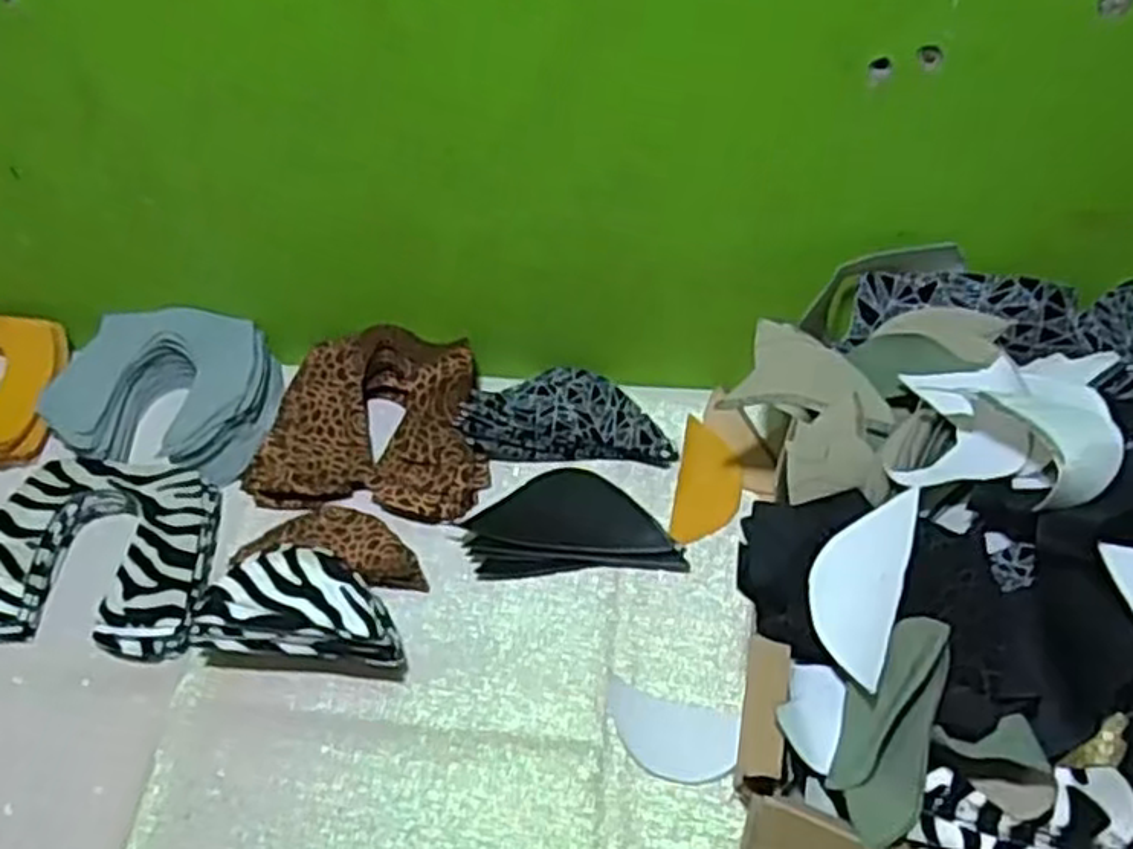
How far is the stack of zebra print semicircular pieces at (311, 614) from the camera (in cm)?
59.9
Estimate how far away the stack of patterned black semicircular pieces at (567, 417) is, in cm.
70.7
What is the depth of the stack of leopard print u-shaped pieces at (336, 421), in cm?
69.4
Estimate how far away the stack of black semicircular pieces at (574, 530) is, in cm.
66.0
